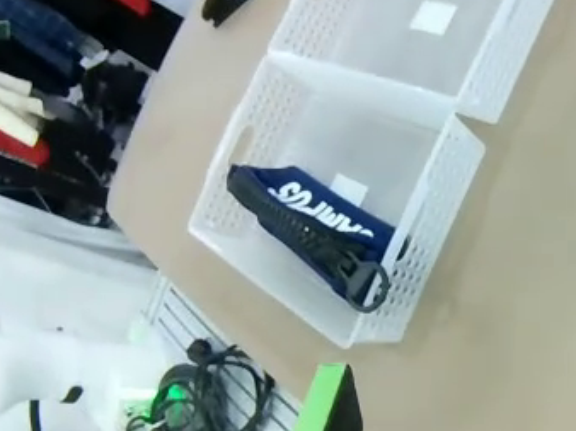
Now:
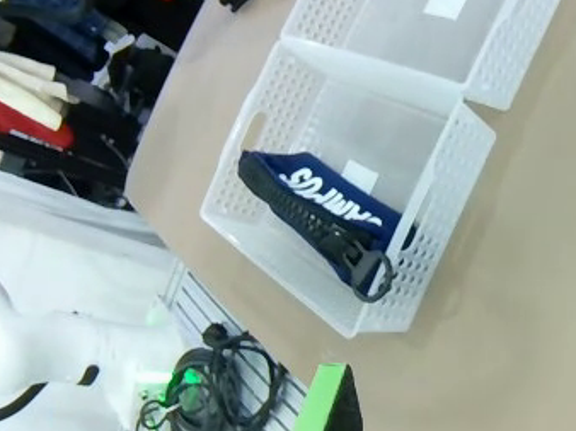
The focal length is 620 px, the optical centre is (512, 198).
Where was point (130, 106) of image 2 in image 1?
[103, 122]
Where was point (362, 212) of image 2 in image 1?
[353, 224]
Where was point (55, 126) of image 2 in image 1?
[31, 142]
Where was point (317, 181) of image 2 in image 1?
[307, 194]
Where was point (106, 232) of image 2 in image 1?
[83, 250]
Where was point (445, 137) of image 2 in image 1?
[438, 149]
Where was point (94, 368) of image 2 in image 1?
[78, 386]
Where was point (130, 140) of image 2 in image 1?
[104, 157]
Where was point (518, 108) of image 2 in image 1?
[507, 121]
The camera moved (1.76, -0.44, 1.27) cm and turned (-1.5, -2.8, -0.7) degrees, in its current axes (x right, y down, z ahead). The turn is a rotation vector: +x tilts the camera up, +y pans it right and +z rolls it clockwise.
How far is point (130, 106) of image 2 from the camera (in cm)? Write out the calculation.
Match in image 1: (103, 122)
Lens distortion: too large to triangulate
Estimated depth ≈ 314.8 cm
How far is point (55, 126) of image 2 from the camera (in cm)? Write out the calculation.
Match in image 1: (31, 142)
Lens distortion: too large to triangulate
Estimated depth ≈ 164.9 cm
